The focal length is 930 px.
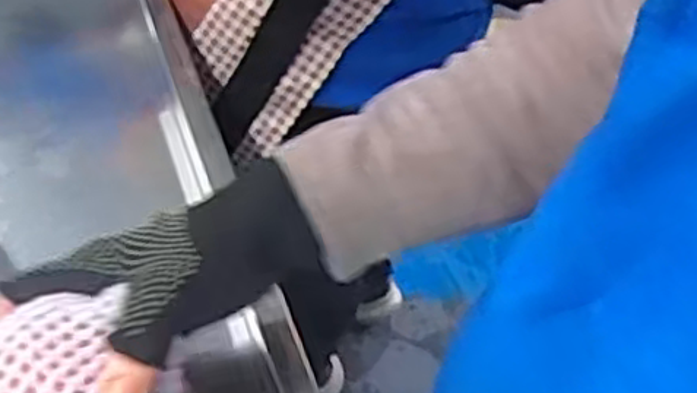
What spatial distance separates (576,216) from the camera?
0.241m

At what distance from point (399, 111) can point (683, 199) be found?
215 millimetres

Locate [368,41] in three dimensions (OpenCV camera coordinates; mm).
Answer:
(13, -110, 668)

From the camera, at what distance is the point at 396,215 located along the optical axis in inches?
16.80

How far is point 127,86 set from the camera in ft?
2.676

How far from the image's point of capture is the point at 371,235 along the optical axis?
434 mm

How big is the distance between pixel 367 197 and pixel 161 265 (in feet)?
0.314

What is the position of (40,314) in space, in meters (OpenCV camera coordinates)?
(-0.130, 0.051, 0.382)

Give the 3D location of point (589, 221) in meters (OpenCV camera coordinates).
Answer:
(0.057, 0.006, 0.238)

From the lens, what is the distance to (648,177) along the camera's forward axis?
0.747 ft

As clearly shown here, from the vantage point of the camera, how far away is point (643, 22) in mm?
225

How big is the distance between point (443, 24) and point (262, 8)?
0.445 ft

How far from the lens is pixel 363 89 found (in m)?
0.697

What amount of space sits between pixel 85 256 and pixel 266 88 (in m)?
0.296

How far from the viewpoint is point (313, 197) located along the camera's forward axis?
41.4 cm

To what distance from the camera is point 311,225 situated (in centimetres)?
42.7
